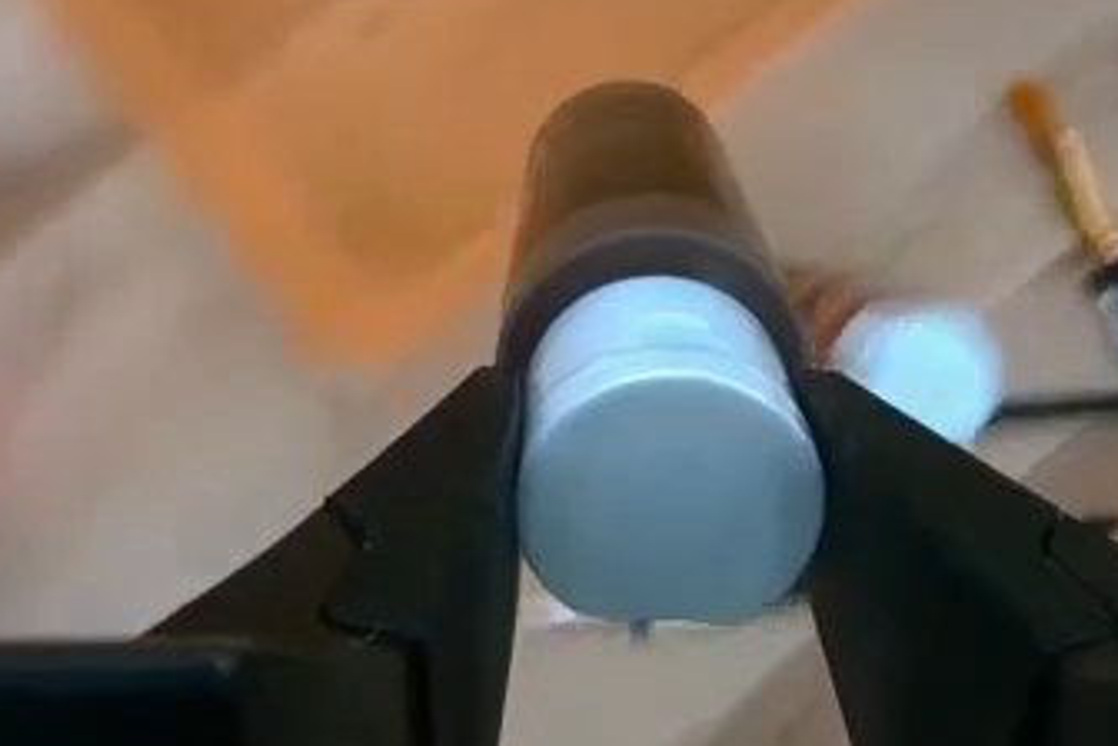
breadth of the white cap located at (670, 471): 0.9 inches
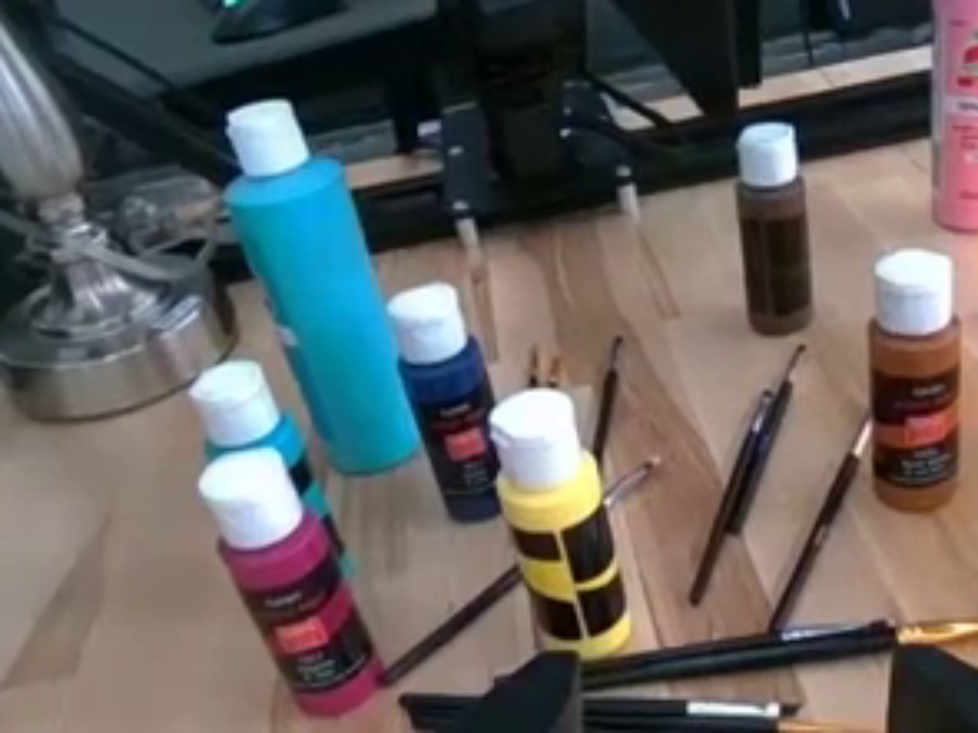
breadth of the brown bottle located at (913, 333): 1.2 inches
